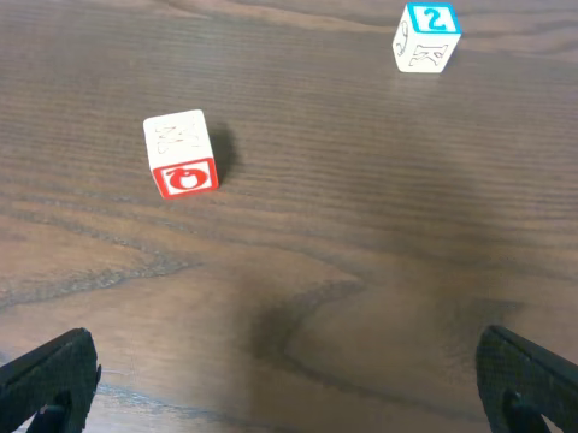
How far are the tips of the gripper jaws from the block at 426,36?
Roughly 8.5 inches
